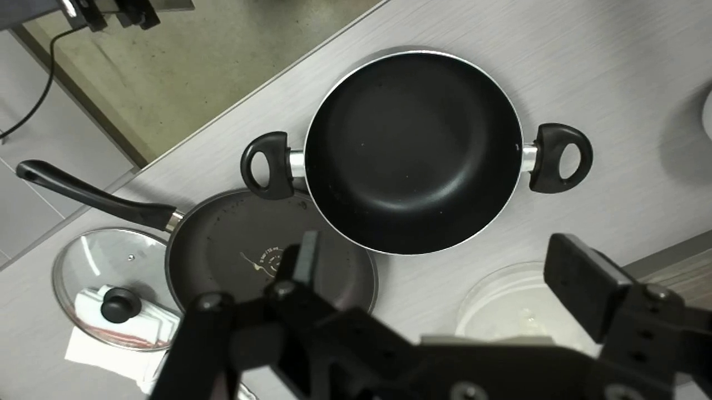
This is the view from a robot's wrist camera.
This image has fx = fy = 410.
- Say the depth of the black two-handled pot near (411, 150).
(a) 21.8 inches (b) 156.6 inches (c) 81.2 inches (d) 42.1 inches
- a
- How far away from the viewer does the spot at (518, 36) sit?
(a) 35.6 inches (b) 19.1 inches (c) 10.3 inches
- b
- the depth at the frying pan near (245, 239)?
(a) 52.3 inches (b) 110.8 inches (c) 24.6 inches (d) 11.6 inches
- c
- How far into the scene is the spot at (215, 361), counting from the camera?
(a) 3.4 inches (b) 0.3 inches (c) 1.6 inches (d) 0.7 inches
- a
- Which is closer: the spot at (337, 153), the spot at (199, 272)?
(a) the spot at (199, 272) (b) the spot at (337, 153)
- b
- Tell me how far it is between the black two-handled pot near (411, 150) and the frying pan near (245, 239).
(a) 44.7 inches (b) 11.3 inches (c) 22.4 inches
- b
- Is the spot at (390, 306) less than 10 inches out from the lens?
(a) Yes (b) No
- b
